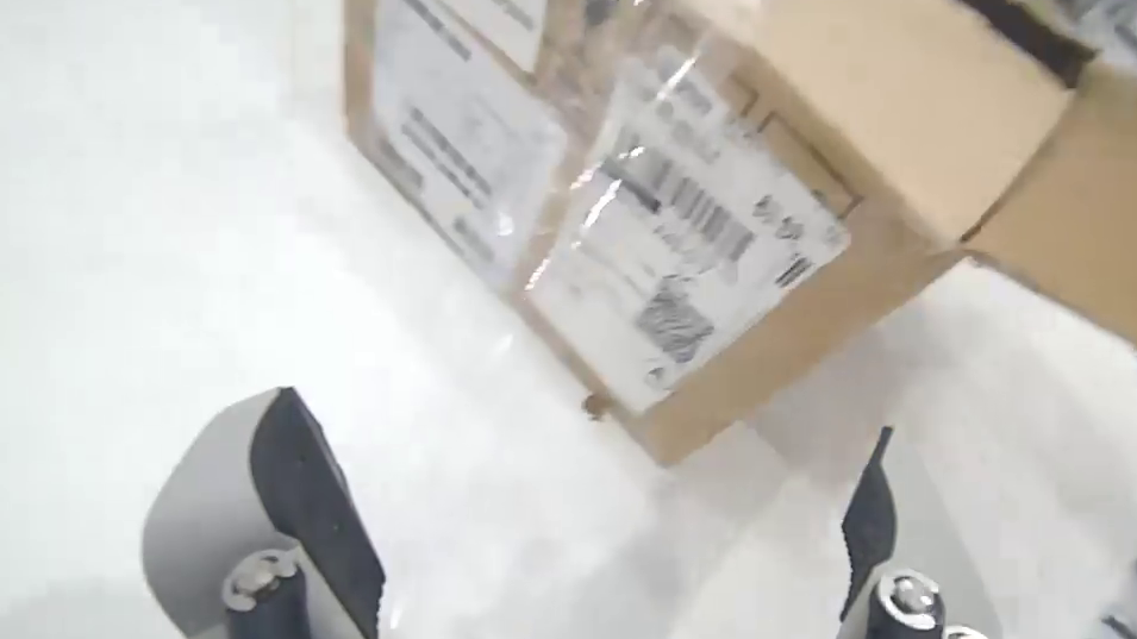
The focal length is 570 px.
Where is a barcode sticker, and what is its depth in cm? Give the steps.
Pixel: (689, 229)
Edge pixels: (595, 160), (746, 330)
Size in the image = sqrt((746 - 595)**2 + (330 - 160)**2) = 227 px
Real size ~ 7.6 cm
Distance from the camera = focal length * real size / size in the image = 570 * 7.6 / 227 = 19.1 cm
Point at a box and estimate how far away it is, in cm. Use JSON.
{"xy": [700, 89], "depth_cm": 15.4}
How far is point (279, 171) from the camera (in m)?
0.263
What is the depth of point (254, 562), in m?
0.075
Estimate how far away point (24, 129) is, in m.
0.225
